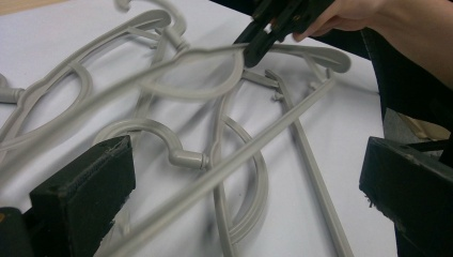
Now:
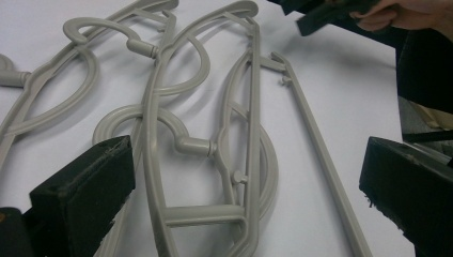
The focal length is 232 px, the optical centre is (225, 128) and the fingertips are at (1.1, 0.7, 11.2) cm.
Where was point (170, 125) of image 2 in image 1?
[165, 139]
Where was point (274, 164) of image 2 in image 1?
[264, 178]
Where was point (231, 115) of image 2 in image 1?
[224, 129]
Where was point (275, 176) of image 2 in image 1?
[264, 190]
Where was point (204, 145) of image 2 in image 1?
[197, 158]
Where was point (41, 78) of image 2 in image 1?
[34, 94]
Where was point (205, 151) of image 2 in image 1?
[198, 164]
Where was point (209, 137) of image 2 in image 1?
[202, 151]
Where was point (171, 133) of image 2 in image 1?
[165, 146]
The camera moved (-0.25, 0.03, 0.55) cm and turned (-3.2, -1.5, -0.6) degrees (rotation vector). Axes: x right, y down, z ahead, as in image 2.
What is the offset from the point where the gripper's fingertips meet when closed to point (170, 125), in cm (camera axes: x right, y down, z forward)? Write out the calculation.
In image 1: (165, 139)
Lens distortion: small
Corrected for the turn = (165, 139) rotated by (3.2, 1.5, 0.6) degrees = (171, 125)
Disparity in x = 171 - 170 = 1 px, too small to triangulate
Estimated depth ≈ 17.7 cm
Right of the camera = (x - centre x) · depth / focal length = (170 - 225) · 17.7 / 232 = -4.2 cm
Down from the camera = (y - centre y) · depth / focal length = (125 - 128) · 17.7 / 232 = -0.2 cm
From the fingertips = (right, down, depth) - fingertips = (-4.2, -0.2, 17.7) - (1.1, 0.7, 11.2) = (-5.3, -0.9, 6.5) cm
Would closing now pinch that exact spot? no
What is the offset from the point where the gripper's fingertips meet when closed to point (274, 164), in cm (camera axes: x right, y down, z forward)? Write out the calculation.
In image 1: (264, 178)
Lens distortion: small
Corrected for the turn = (264, 178) rotated by (3.2, 1.5, 0.6) degrees = (269, 165)
Disparity in x = 269 - 274 = -5 px, too small to triangulate
Estimated depth ≈ 18.6 cm
Right of the camera = (x - centre x) · depth / focal length = (274 - 225) · 18.6 / 232 = 3.9 cm
Down from the camera = (y - centre y) · depth / focal length = (164 - 128) · 18.6 / 232 = 2.9 cm
From the fingertips = (right, down, depth) - fingertips = (3.9, 2.9, 18.6) - (1.1, 0.7, 11.2) = (2.8, 2.2, 7.4) cm
Would closing now pinch that exact spot? no
